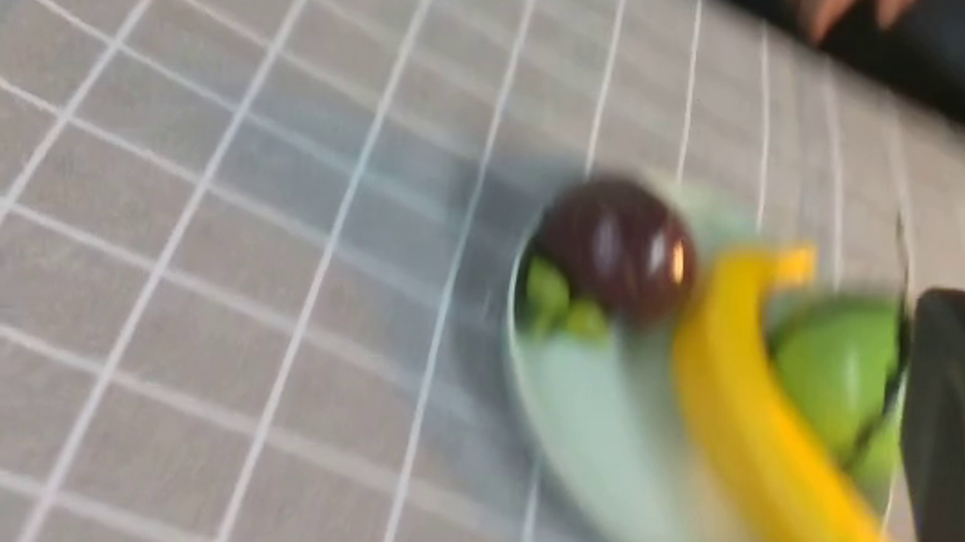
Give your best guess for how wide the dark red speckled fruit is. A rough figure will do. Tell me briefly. roughly 7cm
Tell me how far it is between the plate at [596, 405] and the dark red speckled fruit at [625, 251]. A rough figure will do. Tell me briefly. Roughly 6cm in a straight line.
